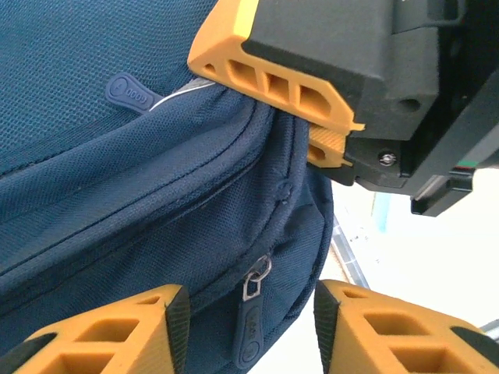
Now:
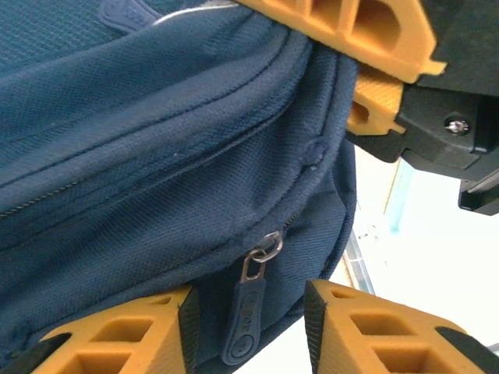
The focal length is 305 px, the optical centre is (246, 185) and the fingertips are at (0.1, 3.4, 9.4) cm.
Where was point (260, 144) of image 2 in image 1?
[244, 186]
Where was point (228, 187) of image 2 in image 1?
[223, 223]
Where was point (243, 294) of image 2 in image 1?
[246, 310]
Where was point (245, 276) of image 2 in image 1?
[246, 295]
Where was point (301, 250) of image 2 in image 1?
[289, 262]
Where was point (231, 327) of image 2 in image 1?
[239, 338]
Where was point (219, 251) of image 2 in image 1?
[222, 279]
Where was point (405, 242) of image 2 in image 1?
[393, 240]
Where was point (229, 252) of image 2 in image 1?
[230, 279]
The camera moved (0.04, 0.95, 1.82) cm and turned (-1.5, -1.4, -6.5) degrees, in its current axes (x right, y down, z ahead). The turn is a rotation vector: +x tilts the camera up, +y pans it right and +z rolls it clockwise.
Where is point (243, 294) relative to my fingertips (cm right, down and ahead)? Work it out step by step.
Same point in image 1: (246, 310)
Lens distortion: small
Without the rotation = (246, 310) rotated by (1.5, 1.4, 6.5) degrees = (240, 300)
Disparity in y = 300 - 294 = 6 px, too small to triangulate
Estimated depth ≈ 8.9 cm
Right of the camera = (x - centre x) × depth / focal length = (243 - 246) × 8.9 / 305 = -0.1 cm
Down from the camera = (y - centre y) × depth / focal length = (294 - 185) × 8.9 / 305 = 3.2 cm
Offset = (right, down, depth) - fingertips = (-0.1, 3.2, 8.9) - (0.1, 3.4, 9.4) = (-0.2, -0.2, -0.5) cm
Would closing now pinch that exact spot? yes
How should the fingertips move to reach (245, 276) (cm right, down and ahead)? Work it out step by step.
Same point in image 1: (246, 295)
Lens distortion: too large to triangulate
Estimated depth ≈ 8.6 cm
Right of the camera = (x - centre x) × depth / focal length = (245 - 246) × 8.6 / 305 = 0.0 cm
Down from the camera = (y - centre y) × depth / focal length = (276 - 185) × 8.6 / 305 = 2.6 cm
Offset = (right, down, depth) - fingertips = (0.0, 2.6, 8.6) - (0.1, 3.4, 9.4) = (-0.1, -0.8, -0.8) cm
Would closing now pinch that exact spot? maybe
